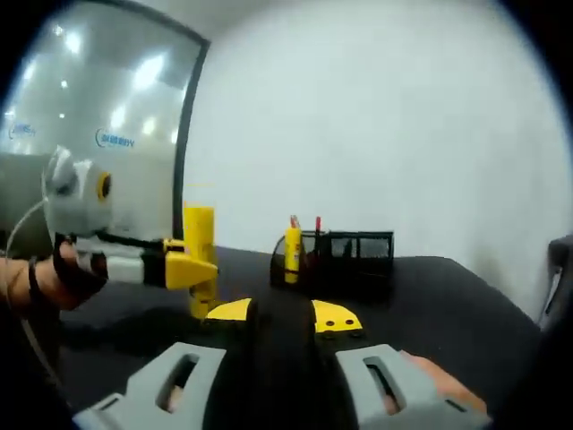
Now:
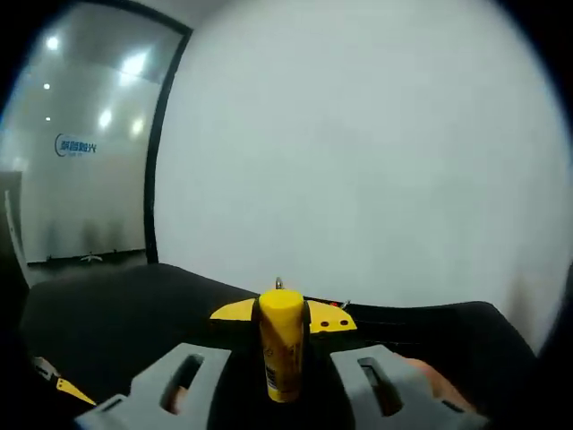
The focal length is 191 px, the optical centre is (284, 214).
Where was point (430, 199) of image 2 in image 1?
[390, 180]
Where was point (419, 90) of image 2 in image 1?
[386, 106]
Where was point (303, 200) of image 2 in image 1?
[305, 183]
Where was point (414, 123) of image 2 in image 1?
[380, 130]
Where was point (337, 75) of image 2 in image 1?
[328, 98]
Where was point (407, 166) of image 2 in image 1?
[374, 159]
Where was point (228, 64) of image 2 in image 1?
[247, 82]
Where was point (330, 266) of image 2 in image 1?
[324, 227]
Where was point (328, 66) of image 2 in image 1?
[323, 90]
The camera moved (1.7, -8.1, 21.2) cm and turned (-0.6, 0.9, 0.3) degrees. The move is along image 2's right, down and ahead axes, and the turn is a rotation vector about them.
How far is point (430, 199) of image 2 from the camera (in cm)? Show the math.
In image 1: (390, 180)
Lens distortion: too large to triangulate
Depth ≈ 30.5 cm
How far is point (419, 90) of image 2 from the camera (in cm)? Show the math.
In image 1: (386, 106)
Lens distortion: too large to triangulate
Depth ≈ 28.8 cm
